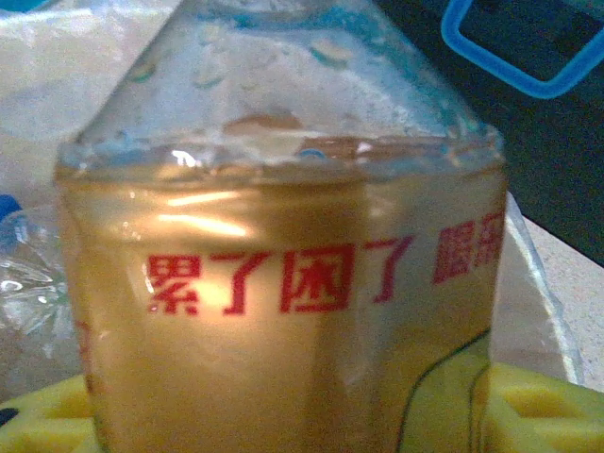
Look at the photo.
Query: distance camera the spot at pixel column 567, row 22
A rough figure will do.
Result: Somewhere near 293 millimetres.
Query: What's the distance from my viewpoint to the spot at pixel column 582, row 164? A rough figure will do.
Result: Close to 372 millimetres.
Query: Between the spot at pixel column 546, row 197 and the spot at pixel column 549, row 349, which is further from where the shot was taken?
Result: The spot at pixel column 546, row 197 lies farther out.
